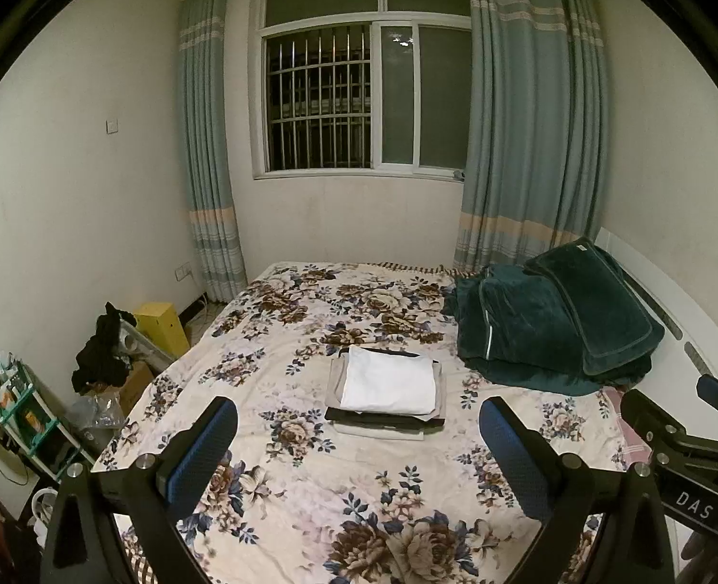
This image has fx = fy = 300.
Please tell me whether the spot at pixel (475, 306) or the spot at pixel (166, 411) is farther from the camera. The spot at pixel (475, 306)
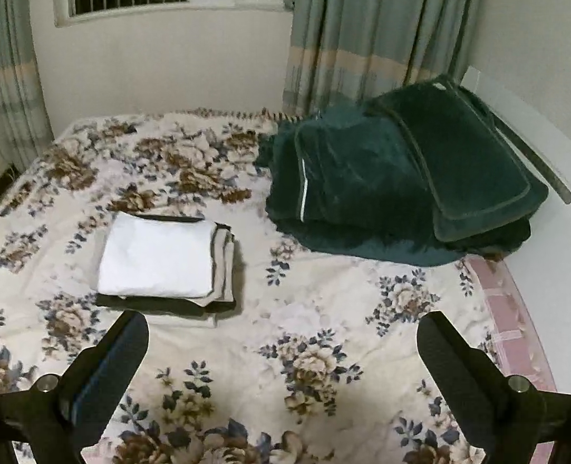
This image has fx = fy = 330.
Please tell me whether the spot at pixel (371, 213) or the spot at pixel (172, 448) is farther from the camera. The spot at pixel (371, 213)
